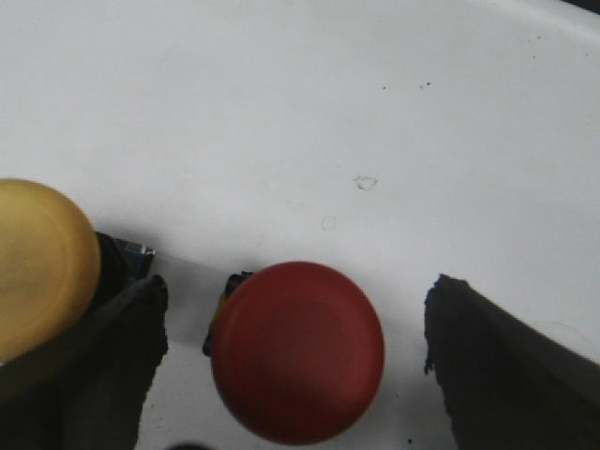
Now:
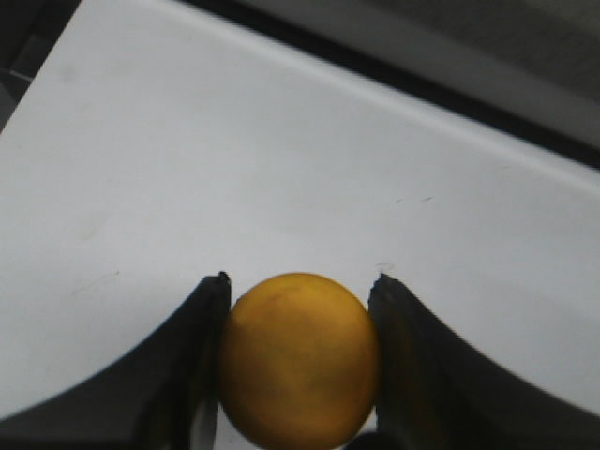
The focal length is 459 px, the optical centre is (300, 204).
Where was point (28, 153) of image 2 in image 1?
out of view
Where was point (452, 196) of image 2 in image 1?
[463, 81]
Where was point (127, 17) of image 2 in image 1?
out of view
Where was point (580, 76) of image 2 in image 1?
out of view
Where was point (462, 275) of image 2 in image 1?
[475, 190]
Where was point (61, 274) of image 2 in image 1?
out of view
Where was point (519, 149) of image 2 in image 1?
[560, 13]
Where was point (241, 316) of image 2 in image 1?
moved
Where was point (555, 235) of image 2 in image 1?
out of view
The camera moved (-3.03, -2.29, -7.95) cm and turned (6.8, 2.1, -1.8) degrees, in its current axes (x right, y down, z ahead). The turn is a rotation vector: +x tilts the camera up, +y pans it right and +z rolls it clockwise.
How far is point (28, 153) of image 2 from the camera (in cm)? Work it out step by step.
Same point in image 1: out of view, so can't triangulate
Estimated depth ≈ 25.3 cm
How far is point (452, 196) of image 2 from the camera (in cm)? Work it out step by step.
Same point in image 1: (463, 81)
Lens distortion: small
Corrected for the turn = (463, 81) rotated by (-6.8, -2.1, 1.8) degrees = (444, 144)
Shift in y = 144 - 196 = -52 px
Pixels from centre = 144 - 204 = -60 px
Depth = (focal length * move down - pixels from centre * move ahead) / shift = (459 * (-2.29) - (-60) * (-7.95)) / (-52) = (-1051.11 - 477) / (-52) = -1528.11 / (-52) = 29.4 cm
